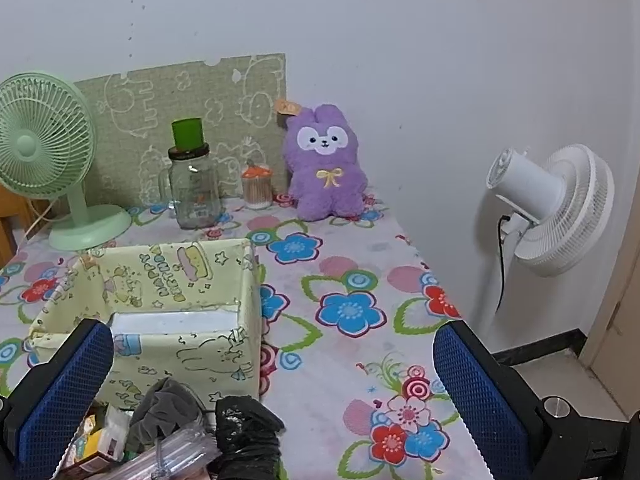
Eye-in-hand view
After a quarter turn clockwise of the image, which of the green desk fan at (36, 123) or the white floor fan at (563, 200) lies closer to the left edge?
=> the white floor fan
If a tool sweeps the white floor fan at (563, 200) rightward in the camera image, does the white floor fan at (563, 200) get closer to the purple plush bunny?
=> no
To bring the green desk fan at (36, 123) to the middle of the view, should the viewport pan right or left?
=> left
If the white floor fan at (563, 200) were nudged slightly to the left from the camera's view, would the white floor fan at (563, 200) and the green desk fan at (36, 123) end up further apart or closer together?
=> closer together
In a Cartesian frame with y pointing up over the image, would subtracting the y of the green desk fan at (36, 123) from the y of the white floor fan at (563, 200) give a negative or positive number?
=> negative
